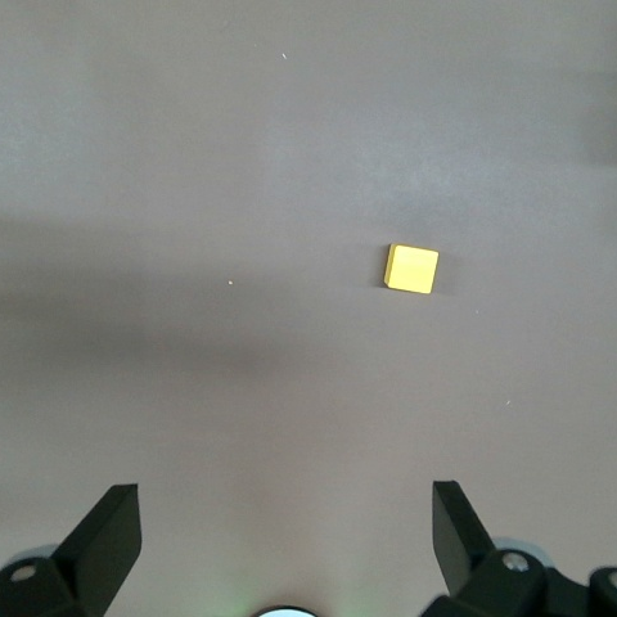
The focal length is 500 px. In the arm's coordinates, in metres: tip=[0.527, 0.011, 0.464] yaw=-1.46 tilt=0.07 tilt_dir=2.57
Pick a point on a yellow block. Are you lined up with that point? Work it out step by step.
Yellow block: pixel (411, 266)
Going straight down, the gripper lands at: (324, 293)
Offset right in the picture ≈ 0.103 m
Offset up in the picture ≈ 0.036 m
Picture right, in the arm's axes = (cos(yaw), sin(yaw)) = (cos(-1.46), sin(-1.46)) = (0.111, -0.994)
Picture up, in the arm's axes = (-sin(yaw), cos(yaw)) = (0.994, 0.111)
Move = offset right × picture right + offset up × picture up = 0.103 × (0.111, -0.994) + 0.036 × (0.994, 0.111) = (0.047, -0.098) m
Target = tip + move = (0.527, 0.011) + (0.047, -0.098) = (0.574, -0.087) m
Distance to move = √(0.047² + (-0.098)²) = 0.109 m
Lined up (within 0.02 m)? 0.109 ≥ 0.02, so no
